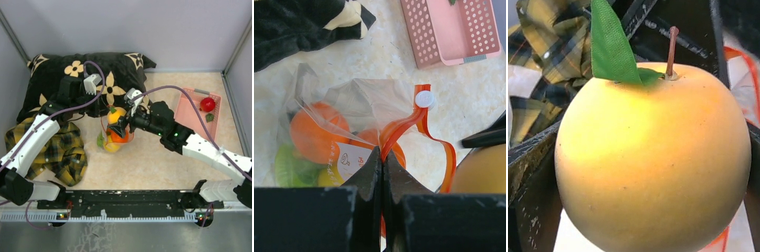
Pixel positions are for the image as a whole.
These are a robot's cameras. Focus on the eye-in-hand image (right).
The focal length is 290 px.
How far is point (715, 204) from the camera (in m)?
0.096
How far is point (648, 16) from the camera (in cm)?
16.7
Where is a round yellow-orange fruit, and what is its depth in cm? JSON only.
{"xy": [653, 165], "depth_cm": 8.9}
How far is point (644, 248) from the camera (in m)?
0.092
